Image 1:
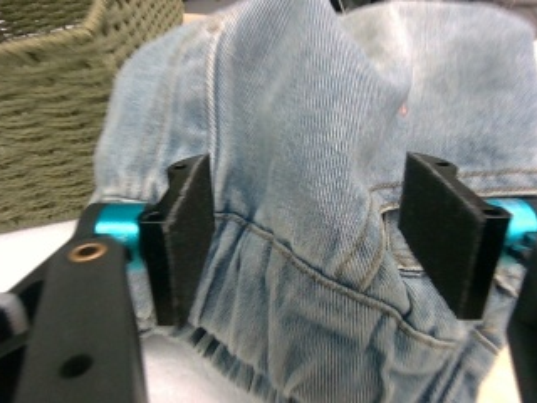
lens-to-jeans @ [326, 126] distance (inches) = 4.6
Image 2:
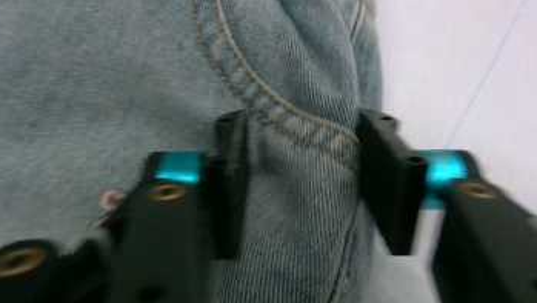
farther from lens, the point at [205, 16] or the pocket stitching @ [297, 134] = point at [205, 16]
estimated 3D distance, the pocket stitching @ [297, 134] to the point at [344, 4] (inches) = 2.4
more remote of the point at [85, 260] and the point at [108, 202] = point at [108, 202]
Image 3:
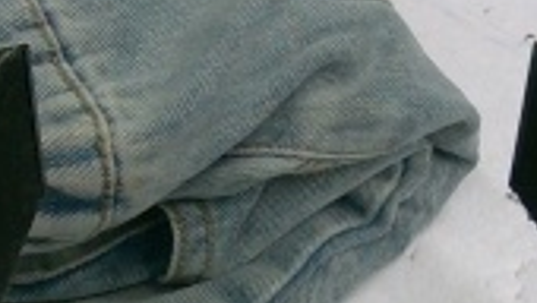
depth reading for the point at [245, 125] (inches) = 6.0
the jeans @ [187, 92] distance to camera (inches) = 5.7
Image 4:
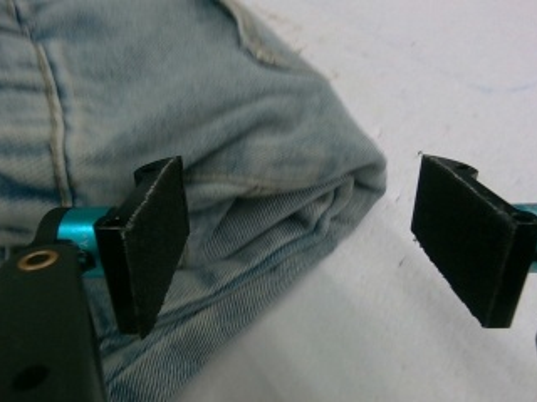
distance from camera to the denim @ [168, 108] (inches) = 4.7
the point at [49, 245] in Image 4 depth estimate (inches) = 2.9
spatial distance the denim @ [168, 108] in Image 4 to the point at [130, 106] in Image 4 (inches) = 0.6
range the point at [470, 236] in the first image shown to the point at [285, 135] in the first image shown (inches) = 2.6
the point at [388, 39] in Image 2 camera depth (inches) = 5.6
